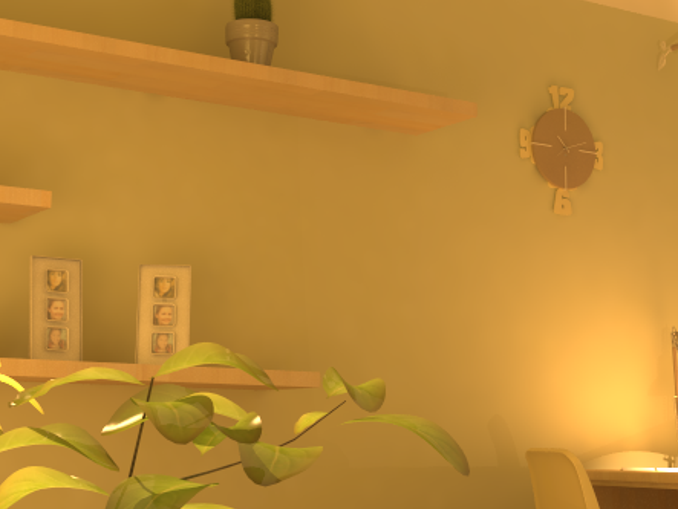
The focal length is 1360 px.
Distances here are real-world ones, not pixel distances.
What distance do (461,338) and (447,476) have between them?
423 millimetres

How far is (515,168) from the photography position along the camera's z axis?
4.39m

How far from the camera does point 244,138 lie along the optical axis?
12.7 feet

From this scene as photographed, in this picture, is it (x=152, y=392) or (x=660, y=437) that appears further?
(x=660, y=437)

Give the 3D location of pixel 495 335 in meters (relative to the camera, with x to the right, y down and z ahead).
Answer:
(0.49, 0.25, 4.27)

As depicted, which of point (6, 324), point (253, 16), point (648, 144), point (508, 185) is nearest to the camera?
point (6, 324)

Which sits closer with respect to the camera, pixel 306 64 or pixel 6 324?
pixel 6 324

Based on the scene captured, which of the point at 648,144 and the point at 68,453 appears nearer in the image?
the point at 68,453

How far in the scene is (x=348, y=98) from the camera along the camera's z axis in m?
3.75

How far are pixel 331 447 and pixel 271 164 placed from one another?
0.83 metres

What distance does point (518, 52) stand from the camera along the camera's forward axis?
4.45 m

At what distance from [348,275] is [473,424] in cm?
63

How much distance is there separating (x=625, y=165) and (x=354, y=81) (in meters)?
1.33

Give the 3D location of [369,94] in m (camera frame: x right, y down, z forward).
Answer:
(0.08, -0.44, 3.74)

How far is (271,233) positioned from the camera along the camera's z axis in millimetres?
3874

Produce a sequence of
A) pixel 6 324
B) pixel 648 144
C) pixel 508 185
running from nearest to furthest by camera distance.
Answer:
pixel 6 324 < pixel 508 185 < pixel 648 144

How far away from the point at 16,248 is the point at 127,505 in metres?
2.91

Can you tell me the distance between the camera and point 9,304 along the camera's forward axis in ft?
11.3

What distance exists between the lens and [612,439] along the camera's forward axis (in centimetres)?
448

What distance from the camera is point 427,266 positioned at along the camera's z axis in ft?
13.6

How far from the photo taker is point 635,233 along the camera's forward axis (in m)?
4.64

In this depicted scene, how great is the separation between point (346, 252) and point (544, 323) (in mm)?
776

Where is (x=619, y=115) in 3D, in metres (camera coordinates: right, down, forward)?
(0.96, -0.48, 4.66)
